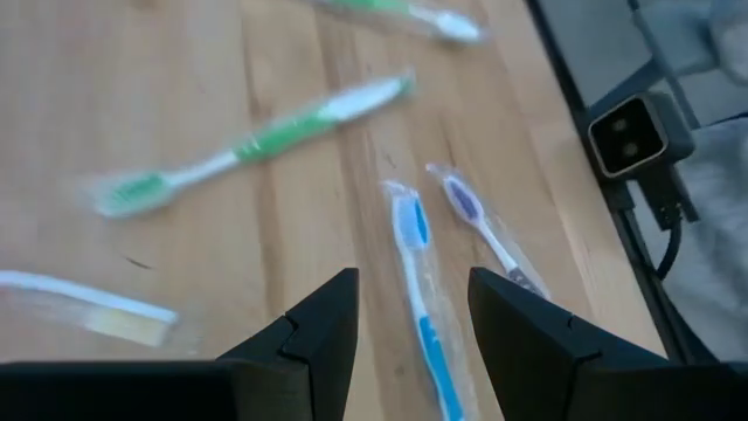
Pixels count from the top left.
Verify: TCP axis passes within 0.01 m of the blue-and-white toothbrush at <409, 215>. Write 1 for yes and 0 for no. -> 0
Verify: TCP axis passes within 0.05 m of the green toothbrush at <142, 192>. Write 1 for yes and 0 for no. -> 0
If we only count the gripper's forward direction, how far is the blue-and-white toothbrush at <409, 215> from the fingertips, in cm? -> I'd say 10.6 cm.
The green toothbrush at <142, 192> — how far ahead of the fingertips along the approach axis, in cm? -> 7.5 cm.
